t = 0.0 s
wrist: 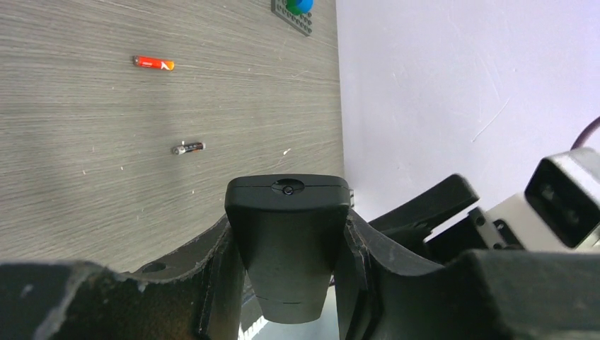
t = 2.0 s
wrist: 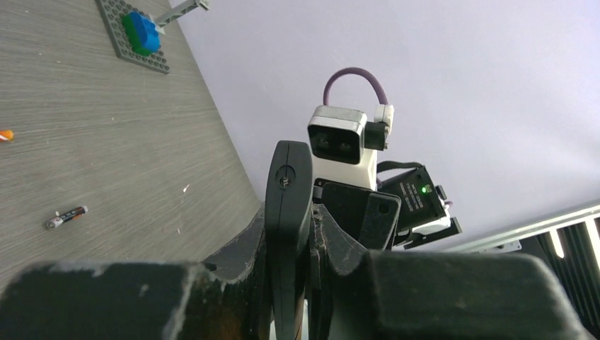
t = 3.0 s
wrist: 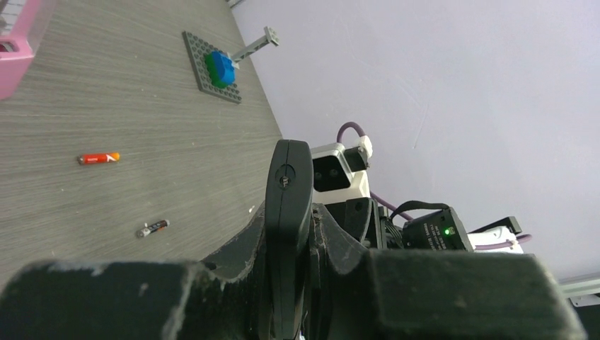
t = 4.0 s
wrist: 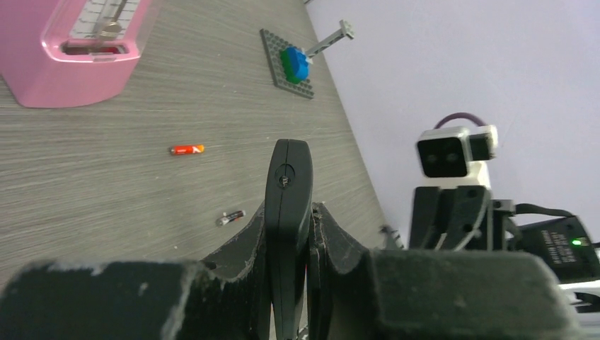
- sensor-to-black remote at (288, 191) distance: 0.088 meters.
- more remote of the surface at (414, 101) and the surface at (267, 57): The surface at (414, 101).
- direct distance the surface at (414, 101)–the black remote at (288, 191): 0.766 meters.
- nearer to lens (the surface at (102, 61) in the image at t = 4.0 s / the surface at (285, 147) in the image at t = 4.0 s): The surface at (285, 147) in the image at t = 4.0 s.
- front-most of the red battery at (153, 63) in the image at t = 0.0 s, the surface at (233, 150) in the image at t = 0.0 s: The red battery at (153, 63) in the image at t = 0.0 s.
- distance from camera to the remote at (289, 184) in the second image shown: 0.092 meters.
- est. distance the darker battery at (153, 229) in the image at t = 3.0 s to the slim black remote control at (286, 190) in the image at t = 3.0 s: 0.332 meters.
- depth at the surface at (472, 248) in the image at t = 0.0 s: 0.206 meters.
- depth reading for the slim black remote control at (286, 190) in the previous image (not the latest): 0.089 meters.
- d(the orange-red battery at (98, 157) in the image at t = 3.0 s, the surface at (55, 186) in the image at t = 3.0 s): 0.052 meters.
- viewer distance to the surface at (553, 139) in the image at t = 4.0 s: 0.637 meters.
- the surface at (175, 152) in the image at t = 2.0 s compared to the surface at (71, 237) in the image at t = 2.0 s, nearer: The surface at (71, 237) in the image at t = 2.0 s.
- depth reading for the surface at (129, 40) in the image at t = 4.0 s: 0.277 meters.
